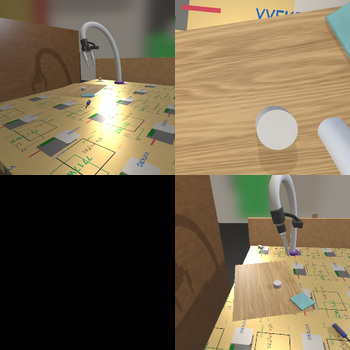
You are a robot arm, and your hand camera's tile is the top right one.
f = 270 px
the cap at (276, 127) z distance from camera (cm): 29
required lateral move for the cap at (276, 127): right
